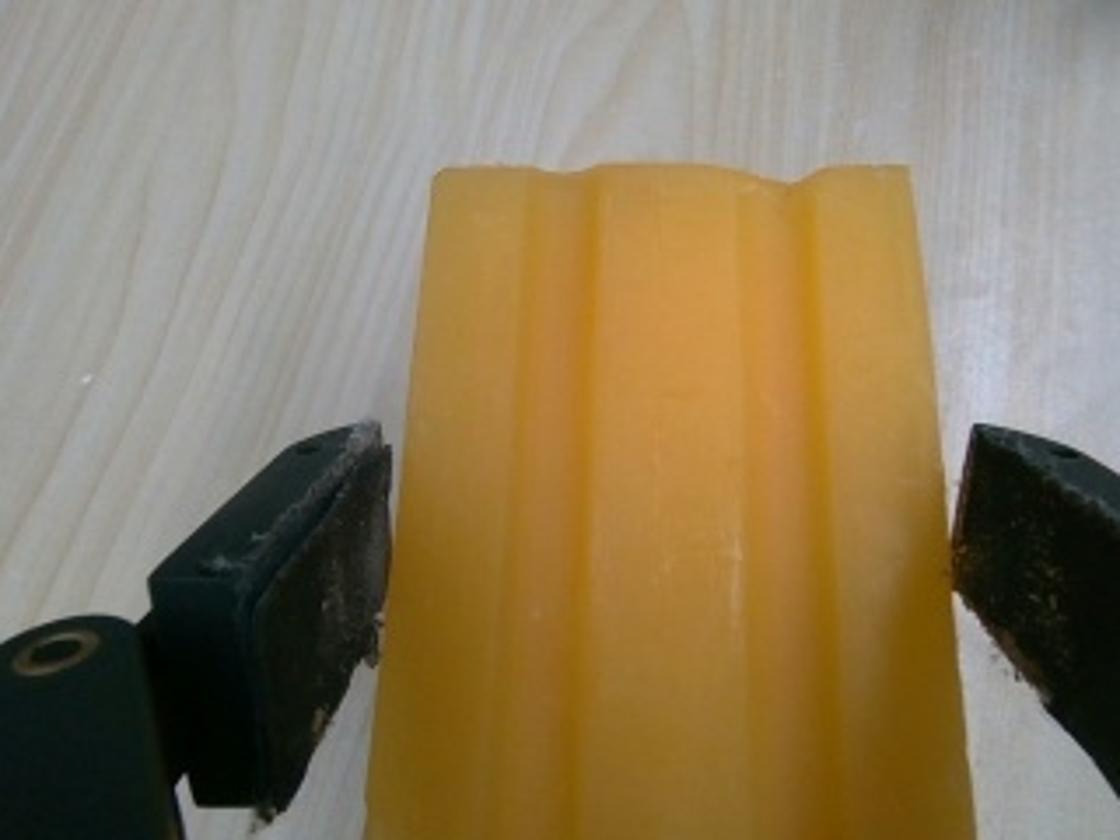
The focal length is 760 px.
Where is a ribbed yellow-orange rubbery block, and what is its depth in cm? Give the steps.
Position in the image: (670, 673)
Edge pixels: (400, 504), (943, 504)
Span in pixels = 943 − 400 = 543 px
Physical span ≈ 6.1 cm
Distance from the camera = focal length × physical span / span in pixels = 760 × 6.1 / 543 = 8.5 cm
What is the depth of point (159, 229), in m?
0.214
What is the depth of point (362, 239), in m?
0.210
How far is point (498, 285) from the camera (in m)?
0.107
